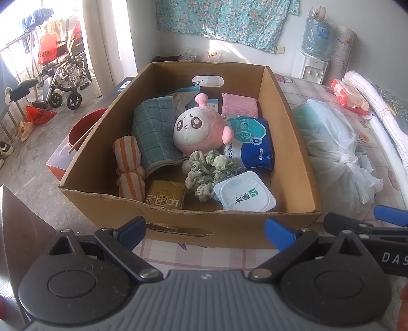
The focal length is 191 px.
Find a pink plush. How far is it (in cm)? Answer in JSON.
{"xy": [198, 131], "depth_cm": 29.4}
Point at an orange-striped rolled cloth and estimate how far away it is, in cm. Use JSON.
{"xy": [128, 168], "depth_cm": 26.3}
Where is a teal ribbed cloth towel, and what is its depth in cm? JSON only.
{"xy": [153, 132], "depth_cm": 30.1}
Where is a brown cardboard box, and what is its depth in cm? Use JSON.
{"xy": [288, 127], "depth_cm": 24.5}
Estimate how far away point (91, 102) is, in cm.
142.9
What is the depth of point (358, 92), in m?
0.506
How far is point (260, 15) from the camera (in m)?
1.238
